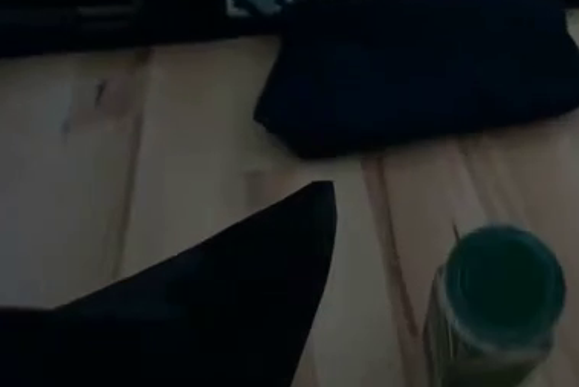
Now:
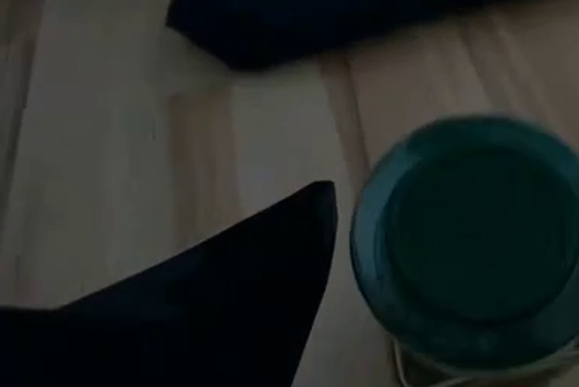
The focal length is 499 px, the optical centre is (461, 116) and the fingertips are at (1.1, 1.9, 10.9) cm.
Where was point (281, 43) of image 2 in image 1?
[337, 143]
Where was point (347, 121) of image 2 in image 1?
[380, 205]
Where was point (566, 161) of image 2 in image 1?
[545, 250]
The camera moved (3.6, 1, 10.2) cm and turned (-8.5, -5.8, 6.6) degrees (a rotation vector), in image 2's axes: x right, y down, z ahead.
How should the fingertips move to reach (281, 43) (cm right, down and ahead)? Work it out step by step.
Match in image 1: (337, 143)
Lens distortion: small
Corrected for the turn = (337, 143) rotated by (8.5, 5.8, -6.6) degrees = (389, 80)
Shift in x = 389 - 281 = 108 px
Pixels from centre = 389 - 461 = -72 px
Depth = (focal length * move right - pixels from centre * move ahead) / shift = (499 * 3.6 - (-72) * 10.2) / 108 = (1796.4 - (-734.4)) / 108 = 2530.8 / 108 = 23.4 cm
Right of the camera = (x - centre x) * depth / focal length = (281 - 461) * 23.4 / 499 = -8.4 cm
Down from the camera = (y - centre y) * depth / focal length = (43 - 116) * 23.4 / 499 = -3.4 cm
From the fingertips = (right, down, depth) - fingertips = (-8.4, -3.4, 23.4) - (1.1, 1.9, 10.9) = (-9.5, -5.3, 12.5) cm
Between the fingers? no
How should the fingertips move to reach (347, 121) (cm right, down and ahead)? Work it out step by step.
Match in image 1: (380, 205)
Lens distortion: small
Corrected for the turn = (380, 205) rotated by (8.5, 5.8, -6.6) degrees = (438, 135)
Shift in x = 438 - 347 = 91 px
Pixels from centre = 438 - 461 = -23 px
Depth = (focal length * move right - pixels from centre * move ahead) / shift = (499 * 3.6 - (-23) * 10.2) / 91 = (1796.4 - (-234.6)) / 91 = 2031 / 91 = 22.3 cm
Right of the camera = (x - centre x) * depth / focal length = (347 - 461) * 22.3 / 499 = -5.1 cm
Down from the camera = (y - centre y) * depth / focal length = (121 - 116) * 22.3 / 499 = 0.2 cm
From the fingertips = (right, down, depth) - fingertips = (-5.1, 0.2, 22.3) - (1.1, 1.9, 10.9) = (-6.2, -1.7, 11.4) cm
Between the fingers? no
